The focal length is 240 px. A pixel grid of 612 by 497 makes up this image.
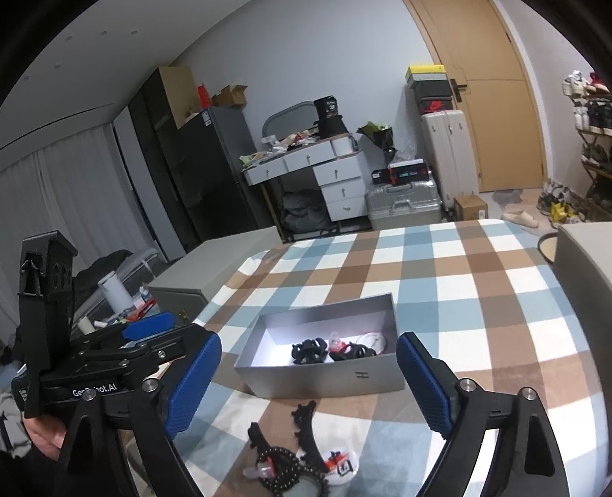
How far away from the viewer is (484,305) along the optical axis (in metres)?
0.26

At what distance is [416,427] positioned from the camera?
6.55 inches

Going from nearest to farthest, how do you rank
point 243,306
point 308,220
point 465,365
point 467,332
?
point 465,365, point 467,332, point 243,306, point 308,220

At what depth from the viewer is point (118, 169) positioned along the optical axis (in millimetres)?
2513

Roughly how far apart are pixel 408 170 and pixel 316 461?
1469 millimetres

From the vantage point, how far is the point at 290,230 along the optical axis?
218.1 cm

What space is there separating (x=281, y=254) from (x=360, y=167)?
1249mm

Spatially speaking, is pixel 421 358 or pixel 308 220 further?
pixel 308 220

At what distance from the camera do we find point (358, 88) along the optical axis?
5.650ft

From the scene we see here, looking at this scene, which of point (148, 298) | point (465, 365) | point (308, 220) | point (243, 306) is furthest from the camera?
point (308, 220)

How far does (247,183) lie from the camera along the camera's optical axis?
2.11 metres

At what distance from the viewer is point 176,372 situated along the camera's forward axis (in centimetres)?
6.9

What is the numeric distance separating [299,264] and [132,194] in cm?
323.0

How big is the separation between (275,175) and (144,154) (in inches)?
74.25

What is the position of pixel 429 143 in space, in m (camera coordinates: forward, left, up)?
(1.441, -0.855, 0.754)

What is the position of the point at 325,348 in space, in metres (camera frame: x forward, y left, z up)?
(0.280, -0.023, -0.122)

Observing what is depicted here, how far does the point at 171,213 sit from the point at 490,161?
135.12 inches

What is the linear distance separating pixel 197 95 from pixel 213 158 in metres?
1.00

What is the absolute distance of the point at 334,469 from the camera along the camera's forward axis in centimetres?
14.9

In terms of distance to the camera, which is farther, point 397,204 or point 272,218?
point 272,218

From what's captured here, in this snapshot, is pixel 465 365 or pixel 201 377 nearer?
pixel 201 377

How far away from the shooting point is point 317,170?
5.765 ft

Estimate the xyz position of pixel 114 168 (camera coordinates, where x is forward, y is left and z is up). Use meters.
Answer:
(2.519, 2.704, 1.204)
